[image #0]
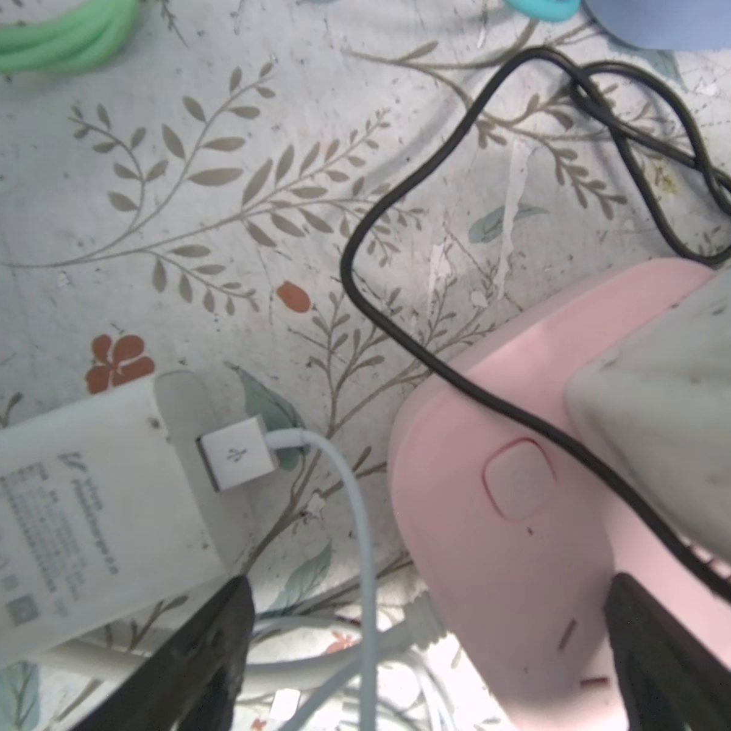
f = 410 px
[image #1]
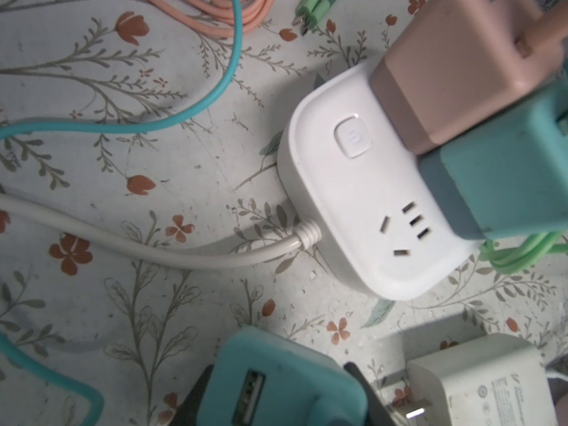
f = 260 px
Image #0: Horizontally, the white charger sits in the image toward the left.
